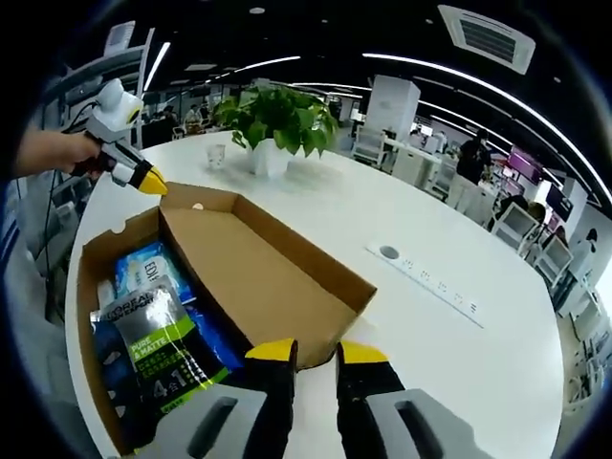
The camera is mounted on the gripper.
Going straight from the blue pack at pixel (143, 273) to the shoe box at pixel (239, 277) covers 156 mm.
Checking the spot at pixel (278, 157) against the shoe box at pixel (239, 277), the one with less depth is the shoe box at pixel (239, 277).
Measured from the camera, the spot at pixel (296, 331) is 163 mm away.
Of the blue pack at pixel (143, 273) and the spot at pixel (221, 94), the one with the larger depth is the spot at pixel (221, 94).
